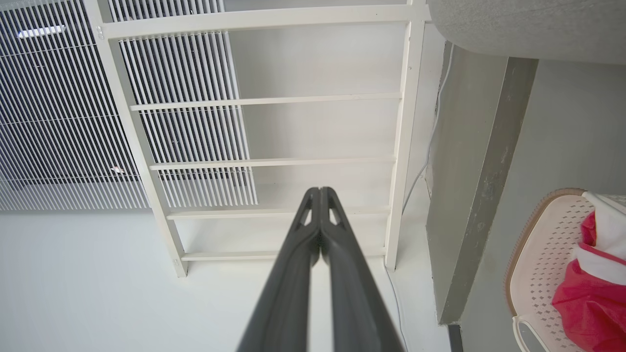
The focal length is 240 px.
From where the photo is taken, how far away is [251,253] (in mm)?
990

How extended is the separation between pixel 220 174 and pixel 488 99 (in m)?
0.880

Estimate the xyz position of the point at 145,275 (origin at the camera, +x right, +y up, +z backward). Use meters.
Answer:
(-0.724, -0.438, -1.015)

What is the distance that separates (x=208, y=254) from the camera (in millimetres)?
1001

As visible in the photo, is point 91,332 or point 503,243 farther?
point 91,332

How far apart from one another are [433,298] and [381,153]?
2.010 feet

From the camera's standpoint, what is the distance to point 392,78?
0.908 metres

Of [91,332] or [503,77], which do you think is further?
[91,332]

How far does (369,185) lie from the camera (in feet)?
3.524

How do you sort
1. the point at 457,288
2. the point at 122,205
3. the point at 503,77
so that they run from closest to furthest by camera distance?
the point at 503,77, the point at 457,288, the point at 122,205

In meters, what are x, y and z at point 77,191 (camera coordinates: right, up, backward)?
(-1.102, -0.081, -1.078)

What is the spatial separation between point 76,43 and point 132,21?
332 millimetres

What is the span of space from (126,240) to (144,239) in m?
0.085

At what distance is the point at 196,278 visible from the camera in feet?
3.293

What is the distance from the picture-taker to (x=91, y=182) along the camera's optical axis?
105.2 centimetres

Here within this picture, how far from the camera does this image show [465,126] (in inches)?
27.13

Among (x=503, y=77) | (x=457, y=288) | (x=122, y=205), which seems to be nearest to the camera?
(x=503, y=77)

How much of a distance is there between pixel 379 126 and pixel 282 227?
23.18 inches

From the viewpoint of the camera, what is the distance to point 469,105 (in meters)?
0.666

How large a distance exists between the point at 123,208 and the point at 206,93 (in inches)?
30.99

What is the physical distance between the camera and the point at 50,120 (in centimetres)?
90.9

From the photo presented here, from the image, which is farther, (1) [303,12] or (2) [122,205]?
(2) [122,205]

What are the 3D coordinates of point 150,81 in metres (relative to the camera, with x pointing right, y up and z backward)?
(-0.520, 0.299, -0.757)
